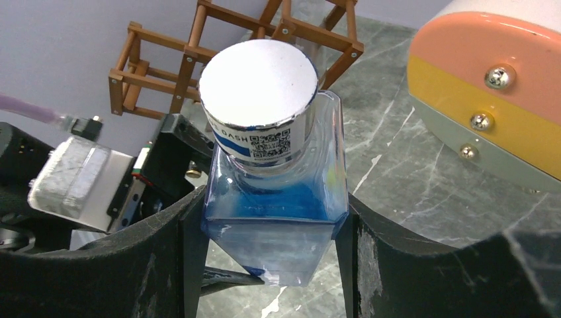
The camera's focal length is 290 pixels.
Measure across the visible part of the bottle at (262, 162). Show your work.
Actual size ~ 5.2 cm
Edge pixels: (212, 163), (344, 161)
Apparent size = sqrt((344 - 212)**2 + (163 - 161)**2) = 132 px
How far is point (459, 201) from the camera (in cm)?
41.3
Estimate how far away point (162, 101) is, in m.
0.723
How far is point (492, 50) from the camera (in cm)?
25.3
